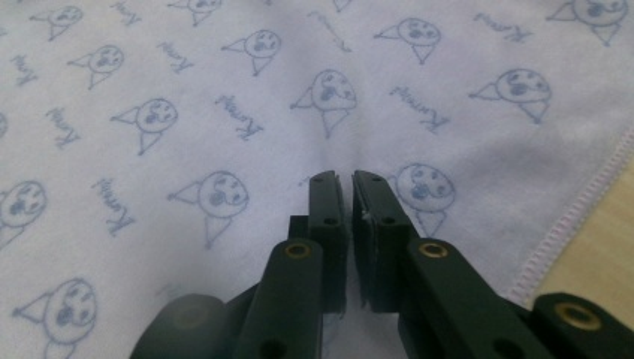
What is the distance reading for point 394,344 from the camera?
0.303 ft

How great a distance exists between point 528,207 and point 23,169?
0.772 ft

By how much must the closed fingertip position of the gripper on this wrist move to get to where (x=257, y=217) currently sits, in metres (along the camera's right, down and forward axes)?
(-0.032, 0.009, 0.019)

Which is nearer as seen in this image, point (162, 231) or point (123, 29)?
point (162, 231)

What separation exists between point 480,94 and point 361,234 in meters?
0.112

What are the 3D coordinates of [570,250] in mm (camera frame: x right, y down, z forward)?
(80, 22, 101)

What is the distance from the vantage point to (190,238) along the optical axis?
129 millimetres

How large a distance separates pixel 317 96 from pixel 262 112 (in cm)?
3.0

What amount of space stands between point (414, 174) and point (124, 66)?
0.180 metres

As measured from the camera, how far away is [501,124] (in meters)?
0.140

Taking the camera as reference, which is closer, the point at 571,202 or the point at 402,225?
the point at 402,225

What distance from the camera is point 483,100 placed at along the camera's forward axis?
15.5 centimetres

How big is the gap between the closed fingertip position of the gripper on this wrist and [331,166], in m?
0.033

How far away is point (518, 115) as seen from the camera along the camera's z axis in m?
0.143

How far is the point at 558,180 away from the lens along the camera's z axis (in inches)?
4.71

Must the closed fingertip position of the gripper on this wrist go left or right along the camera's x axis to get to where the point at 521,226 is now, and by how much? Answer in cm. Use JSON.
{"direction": "right", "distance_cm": 6.0}

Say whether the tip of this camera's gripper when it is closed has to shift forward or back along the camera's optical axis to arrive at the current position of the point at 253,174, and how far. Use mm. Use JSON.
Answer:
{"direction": "forward", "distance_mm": 36}

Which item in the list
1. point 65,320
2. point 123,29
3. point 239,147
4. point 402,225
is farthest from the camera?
point 123,29

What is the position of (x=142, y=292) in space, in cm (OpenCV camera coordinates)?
(-6.2, 4.0, 11.4)

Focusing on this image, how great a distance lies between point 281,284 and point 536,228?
93mm

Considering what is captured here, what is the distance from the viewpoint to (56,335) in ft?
0.353

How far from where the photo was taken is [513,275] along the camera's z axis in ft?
0.321

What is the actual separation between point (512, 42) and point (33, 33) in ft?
0.980

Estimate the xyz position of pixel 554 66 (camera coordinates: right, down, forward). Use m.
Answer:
(0.118, -0.056, 0.161)

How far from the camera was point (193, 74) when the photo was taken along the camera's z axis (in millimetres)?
186

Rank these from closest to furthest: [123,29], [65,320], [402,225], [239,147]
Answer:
[402,225] < [65,320] < [239,147] < [123,29]

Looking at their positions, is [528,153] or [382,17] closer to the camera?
[528,153]
